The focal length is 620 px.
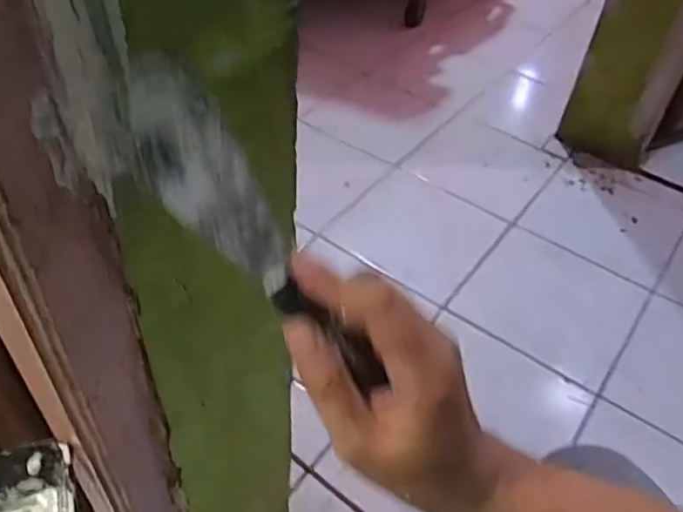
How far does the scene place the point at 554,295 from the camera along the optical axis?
1204 millimetres

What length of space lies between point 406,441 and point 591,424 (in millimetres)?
914

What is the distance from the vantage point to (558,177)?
1.521m

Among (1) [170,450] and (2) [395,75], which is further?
(2) [395,75]

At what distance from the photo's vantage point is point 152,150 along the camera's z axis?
24.7 cm

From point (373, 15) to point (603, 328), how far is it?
1.320 metres

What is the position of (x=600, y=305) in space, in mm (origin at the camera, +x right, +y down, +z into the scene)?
(498, 95, 1205)

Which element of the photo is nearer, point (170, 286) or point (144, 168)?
point (144, 168)

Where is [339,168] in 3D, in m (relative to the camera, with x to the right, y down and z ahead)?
(-0.006, -0.221, 1.557)

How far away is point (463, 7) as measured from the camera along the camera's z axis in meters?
2.136

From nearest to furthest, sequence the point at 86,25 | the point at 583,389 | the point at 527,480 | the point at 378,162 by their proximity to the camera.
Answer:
the point at 86,25, the point at 527,480, the point at 583,389, the point at 378,162

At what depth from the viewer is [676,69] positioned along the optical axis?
146.5cm

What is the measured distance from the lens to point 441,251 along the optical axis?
121.4 cm

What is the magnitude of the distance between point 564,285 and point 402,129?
0.673 metres

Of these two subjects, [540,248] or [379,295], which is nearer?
[379,295]

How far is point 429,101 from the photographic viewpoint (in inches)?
71.23

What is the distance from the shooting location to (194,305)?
0.404 meters

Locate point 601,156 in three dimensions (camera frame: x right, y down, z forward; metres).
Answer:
(0.657, -0.252, 1.585)

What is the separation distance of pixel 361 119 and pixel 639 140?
0.716m

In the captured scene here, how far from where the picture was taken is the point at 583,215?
1.403 m

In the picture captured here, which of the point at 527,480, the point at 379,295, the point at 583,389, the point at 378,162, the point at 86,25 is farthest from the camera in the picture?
the point at 378,162

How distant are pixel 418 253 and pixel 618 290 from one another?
39.9 centimetres

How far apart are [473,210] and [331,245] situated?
0.300m
